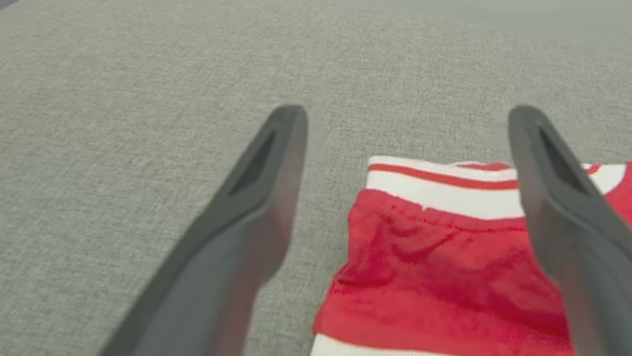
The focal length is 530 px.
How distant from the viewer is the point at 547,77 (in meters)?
0.31

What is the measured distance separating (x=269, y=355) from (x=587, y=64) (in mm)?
275

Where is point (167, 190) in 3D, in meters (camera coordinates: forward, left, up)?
(0.251, 0.063, -0.005)

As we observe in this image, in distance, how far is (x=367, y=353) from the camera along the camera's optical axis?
0.18 metres

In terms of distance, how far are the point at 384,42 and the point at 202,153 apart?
6.12 inches

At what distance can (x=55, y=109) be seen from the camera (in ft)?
0.99

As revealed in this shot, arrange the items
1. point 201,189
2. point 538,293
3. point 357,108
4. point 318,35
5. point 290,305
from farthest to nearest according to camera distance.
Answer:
point 318,35 → point 357,108 → point 201,189 → point 290,305 → point 538,293

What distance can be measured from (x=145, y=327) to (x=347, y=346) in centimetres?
12.2

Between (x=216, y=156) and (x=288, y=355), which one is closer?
(x=288, y=355)

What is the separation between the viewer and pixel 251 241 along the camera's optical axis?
8.3 cm

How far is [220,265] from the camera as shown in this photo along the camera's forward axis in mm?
78

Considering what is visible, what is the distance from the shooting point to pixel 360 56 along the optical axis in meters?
0.34

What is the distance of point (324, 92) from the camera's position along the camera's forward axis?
304 mm

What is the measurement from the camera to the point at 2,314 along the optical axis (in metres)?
0.21

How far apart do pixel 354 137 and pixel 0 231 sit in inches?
5.93

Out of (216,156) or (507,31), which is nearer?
(216,156)

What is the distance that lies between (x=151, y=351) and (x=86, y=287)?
162 millimetres

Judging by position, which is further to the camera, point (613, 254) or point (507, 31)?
point (507, 31)

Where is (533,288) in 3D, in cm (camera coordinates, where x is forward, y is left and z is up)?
(17.2, -7.1, -3.7)

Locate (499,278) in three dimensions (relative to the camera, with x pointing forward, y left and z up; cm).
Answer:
(17.6, -6.1, -3.4)

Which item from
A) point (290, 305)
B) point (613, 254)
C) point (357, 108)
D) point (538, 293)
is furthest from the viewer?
point (357, 108)

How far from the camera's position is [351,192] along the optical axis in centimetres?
24.3

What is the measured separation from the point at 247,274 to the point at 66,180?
0.20 metres
